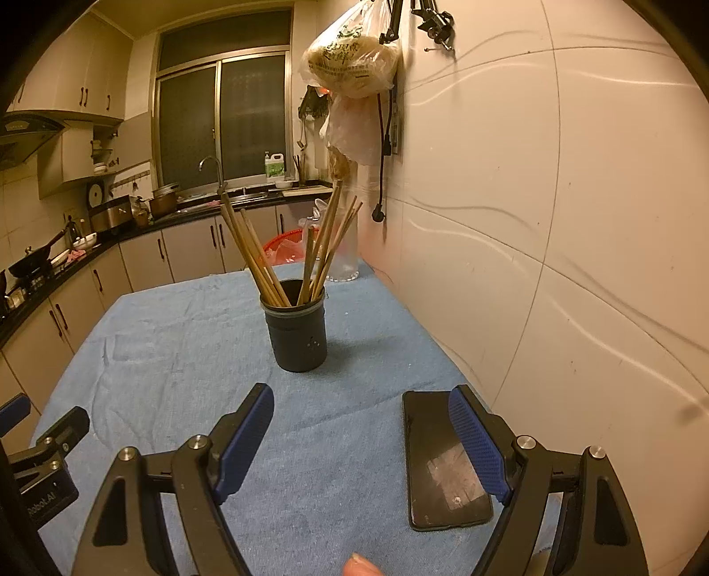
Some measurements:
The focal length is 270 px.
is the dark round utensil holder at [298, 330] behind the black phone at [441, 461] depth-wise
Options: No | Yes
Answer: Yes
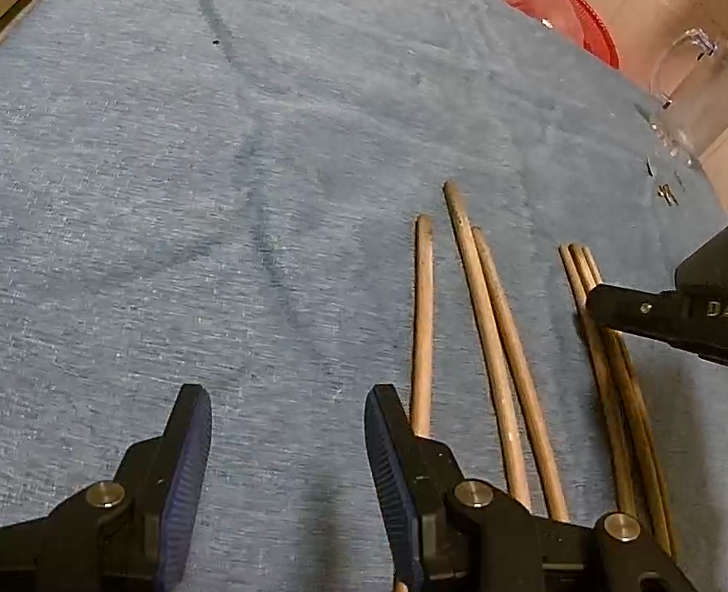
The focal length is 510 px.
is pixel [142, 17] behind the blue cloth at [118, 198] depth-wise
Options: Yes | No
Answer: Yes
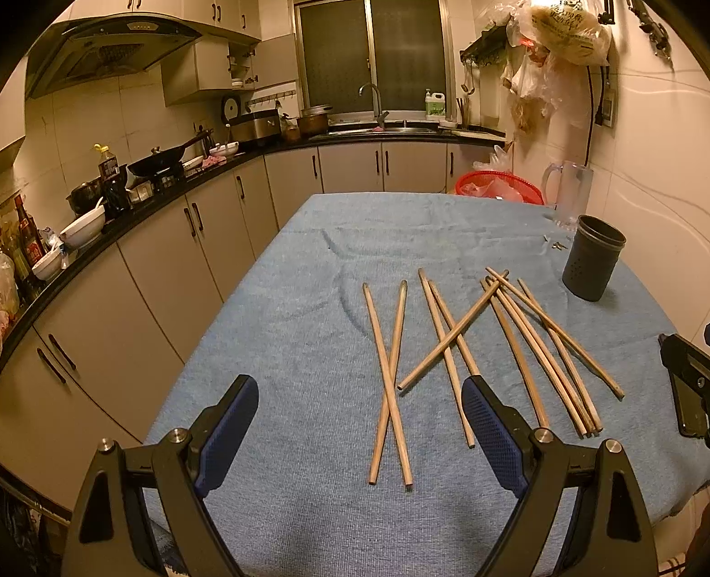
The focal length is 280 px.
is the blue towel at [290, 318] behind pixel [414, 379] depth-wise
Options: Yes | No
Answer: Yes
